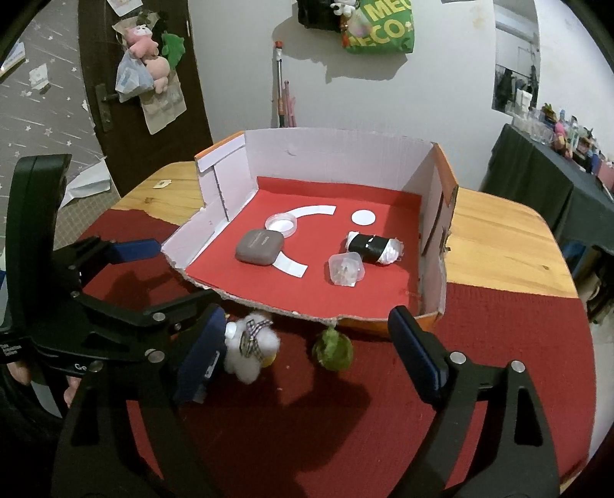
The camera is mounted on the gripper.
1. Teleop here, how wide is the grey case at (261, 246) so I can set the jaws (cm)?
~5.0 cm.
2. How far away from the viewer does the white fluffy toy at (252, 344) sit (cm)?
~16.1 cm.
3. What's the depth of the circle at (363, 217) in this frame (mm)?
~314 mm.
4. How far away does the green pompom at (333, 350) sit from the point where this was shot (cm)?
~15.6 cm.
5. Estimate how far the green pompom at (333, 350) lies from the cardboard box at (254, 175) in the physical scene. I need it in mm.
~304 mm.
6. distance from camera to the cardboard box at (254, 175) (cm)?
~37.1 cm.
